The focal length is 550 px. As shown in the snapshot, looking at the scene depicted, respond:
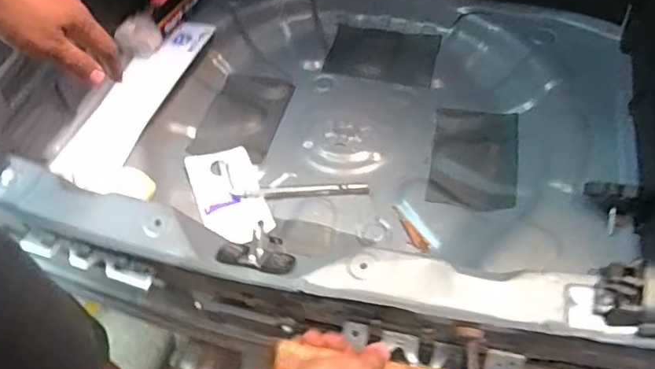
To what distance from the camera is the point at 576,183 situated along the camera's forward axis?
82.9 centimetres

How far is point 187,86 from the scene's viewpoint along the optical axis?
1104mm

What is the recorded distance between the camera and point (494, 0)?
3.590 feet

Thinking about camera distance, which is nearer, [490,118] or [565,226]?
[565,226]

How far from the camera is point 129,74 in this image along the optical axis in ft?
3.586

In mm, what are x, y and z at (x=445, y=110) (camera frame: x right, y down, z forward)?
(224, -140, 1061)

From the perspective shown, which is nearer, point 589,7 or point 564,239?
point 564,239

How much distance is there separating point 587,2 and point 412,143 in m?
0.413

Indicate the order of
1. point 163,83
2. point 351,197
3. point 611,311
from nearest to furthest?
point 611,311 → point 351,197 → point 163,83

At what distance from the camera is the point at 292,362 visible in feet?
1.552

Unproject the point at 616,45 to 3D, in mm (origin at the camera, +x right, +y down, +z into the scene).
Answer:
(513, -247, 999)

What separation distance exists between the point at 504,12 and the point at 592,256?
53.6cm

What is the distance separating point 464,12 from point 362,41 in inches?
8.53

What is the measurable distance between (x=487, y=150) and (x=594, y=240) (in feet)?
0.832

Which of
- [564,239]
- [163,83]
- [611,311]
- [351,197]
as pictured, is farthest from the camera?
[163,83]

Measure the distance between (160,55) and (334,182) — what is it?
1.480ft

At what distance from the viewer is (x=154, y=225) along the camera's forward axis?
2.294 feet

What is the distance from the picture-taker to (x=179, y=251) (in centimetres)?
66.8

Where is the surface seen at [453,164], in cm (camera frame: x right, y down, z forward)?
(22.1, -3.4, 98.1)

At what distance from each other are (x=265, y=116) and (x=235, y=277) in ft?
1.624

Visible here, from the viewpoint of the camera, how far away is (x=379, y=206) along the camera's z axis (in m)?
0.946

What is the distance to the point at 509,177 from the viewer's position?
0.932m

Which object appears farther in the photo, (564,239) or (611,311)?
(564,239)
